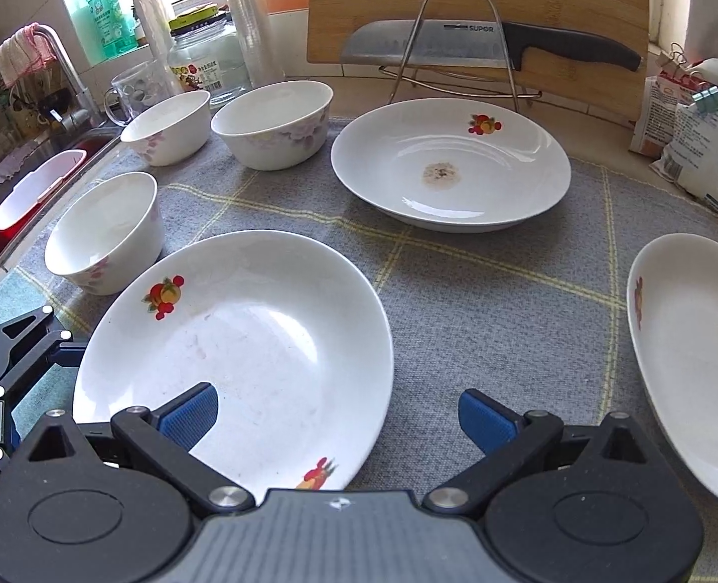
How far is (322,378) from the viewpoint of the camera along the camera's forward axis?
0.611ft

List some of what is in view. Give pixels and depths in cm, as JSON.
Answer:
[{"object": "checked cloth", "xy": [478, 309], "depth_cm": 20.9}, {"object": "knife rack", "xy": [452, 42], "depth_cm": 29.0}]

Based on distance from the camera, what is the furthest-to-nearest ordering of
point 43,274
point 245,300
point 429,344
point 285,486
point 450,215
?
point 43,274
point 450,215
point 245,300
point 429,344
point 285,486

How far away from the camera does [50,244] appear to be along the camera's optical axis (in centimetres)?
22.5

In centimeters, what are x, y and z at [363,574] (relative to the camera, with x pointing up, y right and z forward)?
(-3.7, 0.1, 3.9)

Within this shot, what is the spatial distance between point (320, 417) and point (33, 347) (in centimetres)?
18.1

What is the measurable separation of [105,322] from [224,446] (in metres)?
0.111

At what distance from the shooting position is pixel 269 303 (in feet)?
0.715

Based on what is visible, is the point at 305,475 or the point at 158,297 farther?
the point at 158,297

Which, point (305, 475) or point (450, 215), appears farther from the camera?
point (450, 215)

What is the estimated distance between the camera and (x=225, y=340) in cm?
20.8

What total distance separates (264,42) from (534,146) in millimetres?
371

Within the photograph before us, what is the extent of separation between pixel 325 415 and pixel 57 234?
264 mm

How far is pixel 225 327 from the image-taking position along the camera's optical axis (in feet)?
0.701

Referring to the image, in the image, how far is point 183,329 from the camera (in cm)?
21.6

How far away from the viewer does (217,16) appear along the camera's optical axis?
1.245ft

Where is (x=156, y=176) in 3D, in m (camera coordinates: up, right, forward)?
(0.128, -0.220, 0.353)

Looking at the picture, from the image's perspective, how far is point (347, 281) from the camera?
7.58 inches
